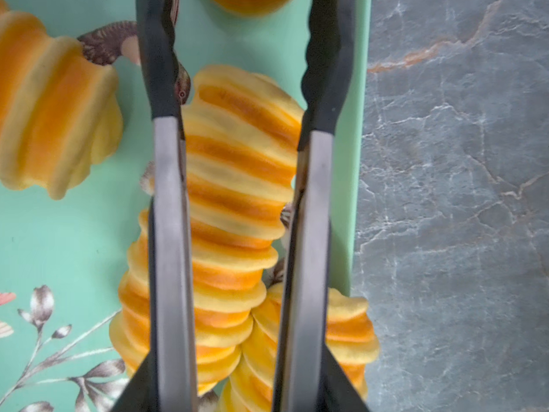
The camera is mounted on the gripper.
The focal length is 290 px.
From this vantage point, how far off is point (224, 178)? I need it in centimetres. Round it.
11
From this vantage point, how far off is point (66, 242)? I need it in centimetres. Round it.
14
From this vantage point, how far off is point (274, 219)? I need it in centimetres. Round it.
13
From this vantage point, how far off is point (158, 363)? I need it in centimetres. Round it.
6
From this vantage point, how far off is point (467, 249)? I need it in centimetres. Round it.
21
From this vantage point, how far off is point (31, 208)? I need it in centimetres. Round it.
13
